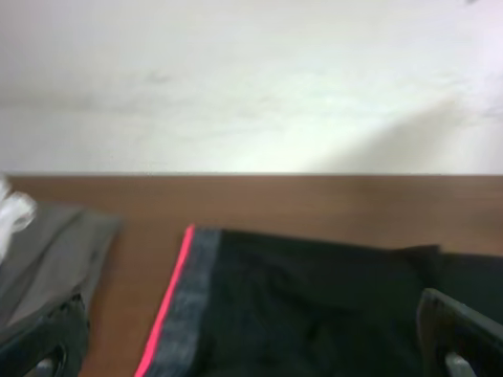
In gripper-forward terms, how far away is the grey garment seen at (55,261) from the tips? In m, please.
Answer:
0.192 m
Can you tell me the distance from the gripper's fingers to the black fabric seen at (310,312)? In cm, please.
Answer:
28.0 cm
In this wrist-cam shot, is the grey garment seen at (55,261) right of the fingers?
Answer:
no
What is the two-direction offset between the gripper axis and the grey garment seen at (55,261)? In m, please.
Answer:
0.193 m left, 0.135 m down
